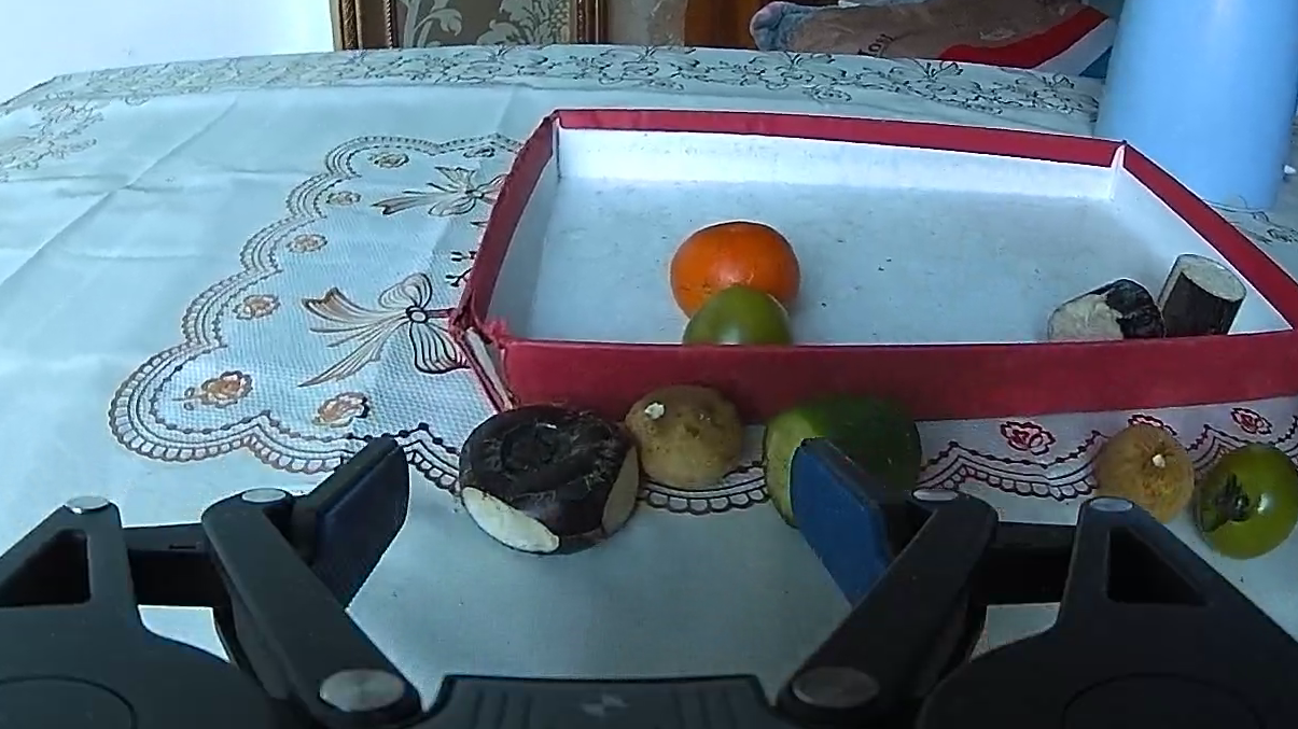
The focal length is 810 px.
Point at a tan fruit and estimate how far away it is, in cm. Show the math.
Pixel: (685, 433)
Edge pixels: (670, 386), (708, 486)
Size in pixels = √((708 - 670)² + (486 - 386)²) = 107 px
Real size ≈ 2.9 cm
Depth = focal length · real size / size in pixels = 810 · 2.9 / 107 = 22.0 cm
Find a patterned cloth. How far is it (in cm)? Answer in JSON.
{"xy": [125, 243], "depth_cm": 33.5}
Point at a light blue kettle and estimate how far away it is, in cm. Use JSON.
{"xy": [1225, 16], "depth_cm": 37.6}
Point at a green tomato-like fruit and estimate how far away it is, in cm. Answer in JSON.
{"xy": [1251, 500], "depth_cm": 15.9}
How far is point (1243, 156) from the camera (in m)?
0.40
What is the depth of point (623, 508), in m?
0.19
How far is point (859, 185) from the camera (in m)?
0.39
